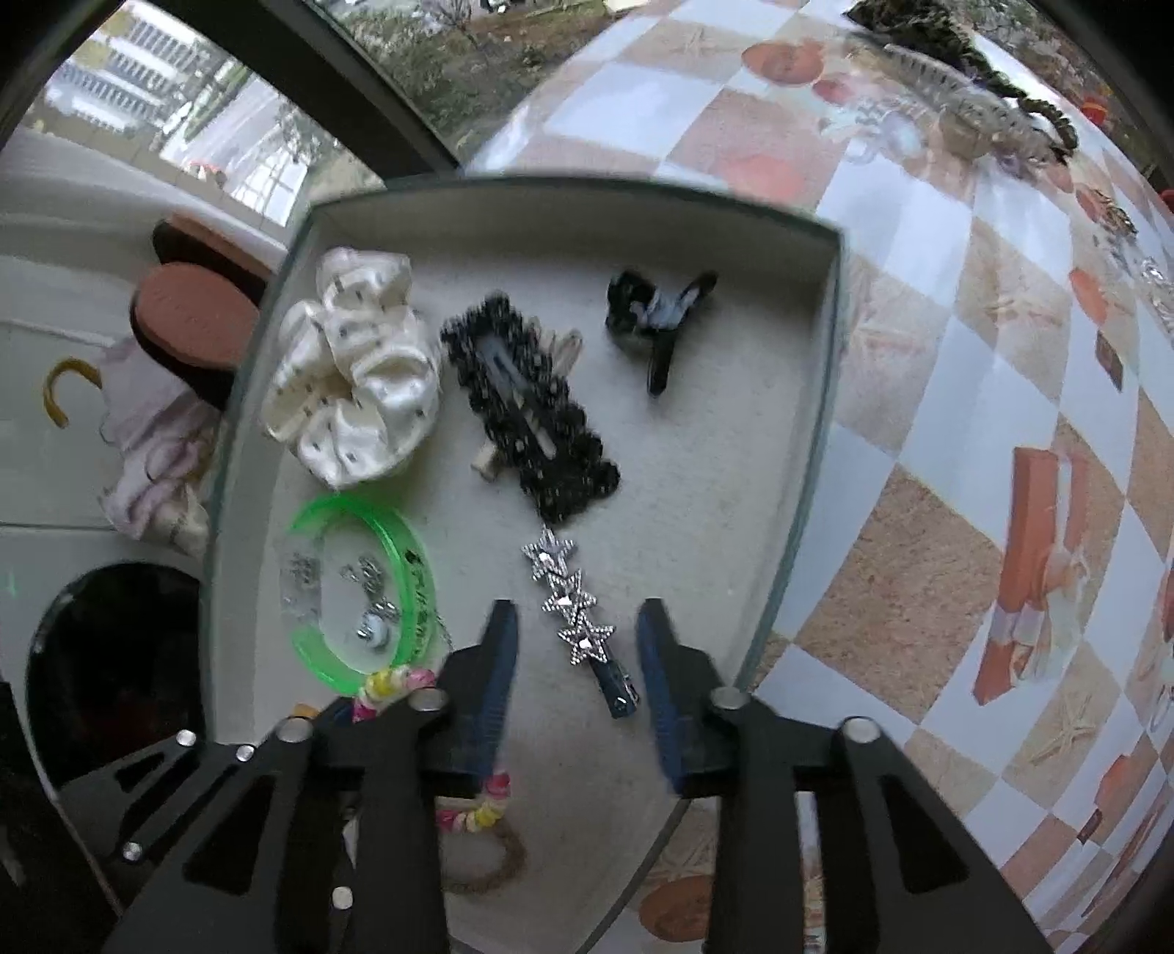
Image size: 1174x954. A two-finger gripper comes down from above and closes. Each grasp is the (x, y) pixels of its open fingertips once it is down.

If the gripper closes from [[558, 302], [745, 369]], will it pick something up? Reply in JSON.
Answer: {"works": true}

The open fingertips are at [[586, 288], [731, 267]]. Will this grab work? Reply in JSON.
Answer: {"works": false, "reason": "slips"}

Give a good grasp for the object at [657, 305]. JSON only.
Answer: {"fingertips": [[593, 339], [745, 317]]}

